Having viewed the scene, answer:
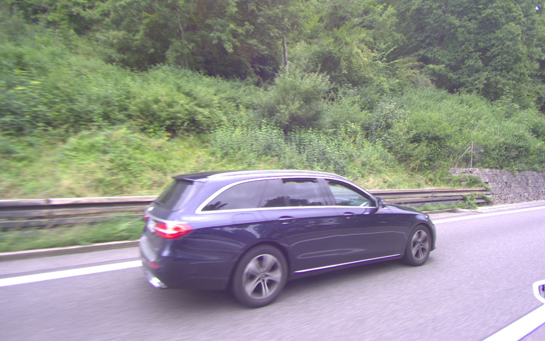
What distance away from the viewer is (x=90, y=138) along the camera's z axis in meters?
8.10

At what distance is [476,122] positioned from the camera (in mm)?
16205

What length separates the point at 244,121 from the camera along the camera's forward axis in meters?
12.1

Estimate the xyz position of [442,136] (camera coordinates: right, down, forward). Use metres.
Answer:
(8.90, -1.73, 14.66)

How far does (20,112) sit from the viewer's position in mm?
8098

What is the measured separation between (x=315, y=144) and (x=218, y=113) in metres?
4.40

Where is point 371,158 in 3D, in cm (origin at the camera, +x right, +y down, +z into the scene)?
(457, -54, 1304)

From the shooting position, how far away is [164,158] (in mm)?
9090

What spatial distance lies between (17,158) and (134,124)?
3241 millimetres

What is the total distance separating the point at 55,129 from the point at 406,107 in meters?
16.4

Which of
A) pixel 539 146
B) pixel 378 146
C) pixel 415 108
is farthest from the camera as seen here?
pixel 539 146

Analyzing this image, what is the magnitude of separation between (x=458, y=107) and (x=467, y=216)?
10908 millimetres

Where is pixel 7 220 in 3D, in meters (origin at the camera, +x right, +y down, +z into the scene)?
(-4.56, 0.83, 4.87)

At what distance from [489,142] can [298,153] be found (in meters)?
10.7

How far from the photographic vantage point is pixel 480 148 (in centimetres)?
1454

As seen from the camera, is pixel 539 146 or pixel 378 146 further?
pixel 539 146

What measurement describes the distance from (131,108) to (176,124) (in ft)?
5.11

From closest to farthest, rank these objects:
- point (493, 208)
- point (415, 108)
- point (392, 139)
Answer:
1. point (493, 208)
2. point (392, 139)
3. point (415, 108)

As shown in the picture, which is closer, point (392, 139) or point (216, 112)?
point (216, 112)

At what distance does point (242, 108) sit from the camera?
473 inches

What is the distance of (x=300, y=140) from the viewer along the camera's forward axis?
41.4 ft

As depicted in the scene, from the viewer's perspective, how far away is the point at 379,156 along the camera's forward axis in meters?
14.1

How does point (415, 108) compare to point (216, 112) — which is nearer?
point (216, 112)
